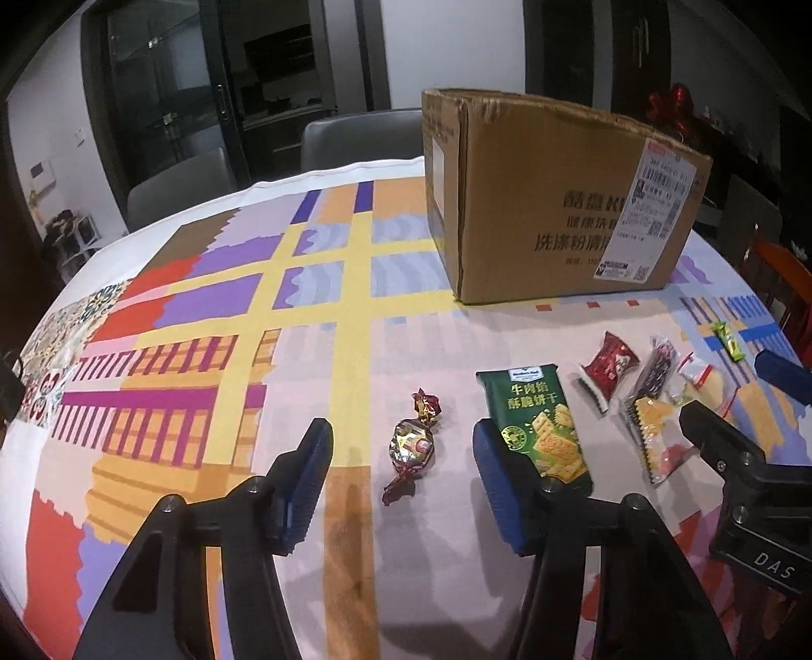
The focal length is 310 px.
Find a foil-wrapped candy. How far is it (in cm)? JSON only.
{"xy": [410, 445], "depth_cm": 15.1}
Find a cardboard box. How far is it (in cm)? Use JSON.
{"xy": [531, 182], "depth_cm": 15.9}
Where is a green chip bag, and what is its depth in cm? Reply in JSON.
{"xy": [528, 406], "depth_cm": 16.2}
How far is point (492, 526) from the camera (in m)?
0.131
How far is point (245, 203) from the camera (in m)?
0.488
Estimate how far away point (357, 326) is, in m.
0.231
